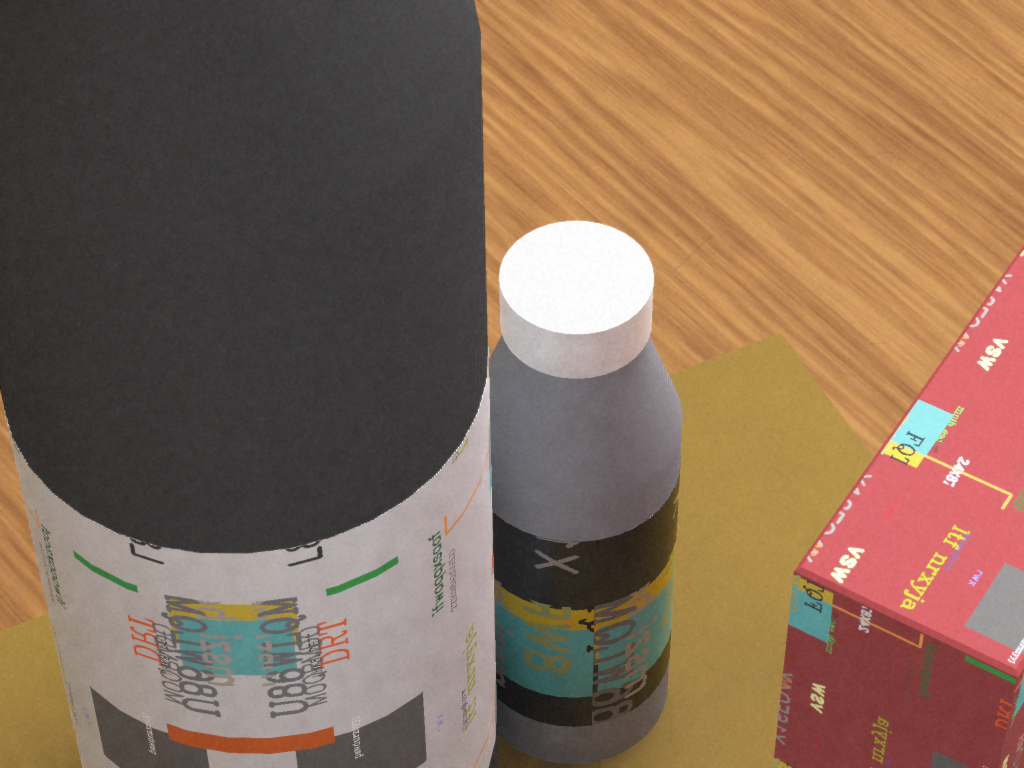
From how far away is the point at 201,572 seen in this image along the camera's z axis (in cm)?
50.0

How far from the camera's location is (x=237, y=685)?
525mm

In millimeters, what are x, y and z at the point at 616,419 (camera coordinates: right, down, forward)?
(21, 7, 571)

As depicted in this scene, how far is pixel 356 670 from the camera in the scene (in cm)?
52.9

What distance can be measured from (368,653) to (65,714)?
0.511 feet

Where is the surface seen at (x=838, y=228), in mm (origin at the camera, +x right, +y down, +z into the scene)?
(180, -86, 1594)

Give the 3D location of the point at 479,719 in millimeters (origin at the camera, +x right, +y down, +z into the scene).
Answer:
(-7, 68, 582)

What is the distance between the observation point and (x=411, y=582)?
0.521 m

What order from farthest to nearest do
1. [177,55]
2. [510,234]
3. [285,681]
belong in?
[510,234], [285,681], [177,55]

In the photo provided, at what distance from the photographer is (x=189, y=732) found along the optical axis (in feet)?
1.769

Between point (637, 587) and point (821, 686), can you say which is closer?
point (821, 686)

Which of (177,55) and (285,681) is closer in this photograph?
(177,55)

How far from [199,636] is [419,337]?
77 mm

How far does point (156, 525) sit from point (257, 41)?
10.1cm

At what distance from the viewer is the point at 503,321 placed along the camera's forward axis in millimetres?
564

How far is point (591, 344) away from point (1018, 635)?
4.97 inches

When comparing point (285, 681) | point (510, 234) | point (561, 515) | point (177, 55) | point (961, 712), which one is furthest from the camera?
point (510, 234)

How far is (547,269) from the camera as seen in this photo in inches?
22.15

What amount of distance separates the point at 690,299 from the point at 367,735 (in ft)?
3.372

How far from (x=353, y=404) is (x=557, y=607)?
143mm

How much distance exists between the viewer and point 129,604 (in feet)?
1.686

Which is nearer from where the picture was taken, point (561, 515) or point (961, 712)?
point (961, 712)

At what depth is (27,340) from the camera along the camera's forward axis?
18.60 inches
